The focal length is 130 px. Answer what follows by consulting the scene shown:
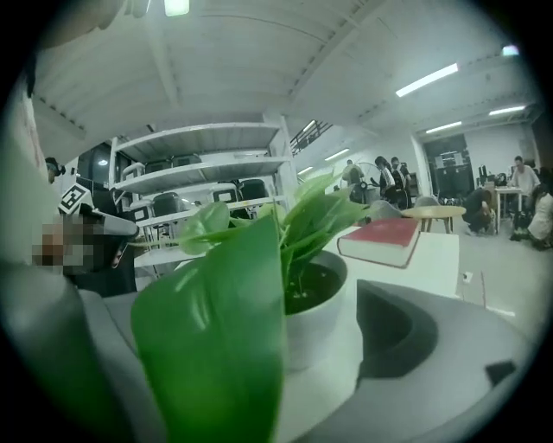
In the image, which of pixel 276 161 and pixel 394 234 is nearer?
pixel 394 234

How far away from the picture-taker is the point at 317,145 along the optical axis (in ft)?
14.14

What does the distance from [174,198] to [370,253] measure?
1.55 metres

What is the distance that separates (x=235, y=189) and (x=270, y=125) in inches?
32.53

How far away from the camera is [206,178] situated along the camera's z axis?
1.46 m

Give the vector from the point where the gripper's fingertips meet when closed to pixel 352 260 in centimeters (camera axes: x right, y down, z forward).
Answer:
(19.6, 4.7, 17.7)

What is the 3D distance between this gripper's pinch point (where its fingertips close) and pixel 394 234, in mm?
322

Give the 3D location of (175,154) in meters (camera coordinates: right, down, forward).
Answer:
(-1.326, -0.863, 1.376)

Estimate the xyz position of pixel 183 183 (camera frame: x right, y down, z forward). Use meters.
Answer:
(-1.157, -0.446, 1.412)

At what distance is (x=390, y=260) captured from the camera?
0.671 feet

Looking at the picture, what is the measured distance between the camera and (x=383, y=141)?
2873 mm

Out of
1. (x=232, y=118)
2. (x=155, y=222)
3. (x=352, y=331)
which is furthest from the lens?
(x=232, y=118)

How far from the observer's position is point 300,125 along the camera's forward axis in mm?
4395

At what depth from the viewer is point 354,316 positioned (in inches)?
5.17

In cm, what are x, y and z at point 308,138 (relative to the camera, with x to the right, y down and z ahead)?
(131.9, -326.9, 472.5)

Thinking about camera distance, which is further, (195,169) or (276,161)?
(276,161)

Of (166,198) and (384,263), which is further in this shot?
(166,198)

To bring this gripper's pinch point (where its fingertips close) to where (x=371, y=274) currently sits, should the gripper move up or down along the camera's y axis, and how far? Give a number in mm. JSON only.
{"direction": "down", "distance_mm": 54}

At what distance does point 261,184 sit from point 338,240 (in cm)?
120.6

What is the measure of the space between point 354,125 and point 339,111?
0.61 m

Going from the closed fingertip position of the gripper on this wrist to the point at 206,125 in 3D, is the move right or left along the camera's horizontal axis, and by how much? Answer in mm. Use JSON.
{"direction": "left", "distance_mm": 688}

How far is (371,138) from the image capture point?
125.14 inches

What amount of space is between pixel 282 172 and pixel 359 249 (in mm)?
1718

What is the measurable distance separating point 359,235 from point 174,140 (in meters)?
1.79

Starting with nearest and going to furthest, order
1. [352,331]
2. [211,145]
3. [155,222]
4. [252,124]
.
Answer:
[352,331] → [155,222] → [252,124] → [211,145]

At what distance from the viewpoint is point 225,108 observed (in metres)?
1.72

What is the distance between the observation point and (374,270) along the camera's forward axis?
215 millimetres
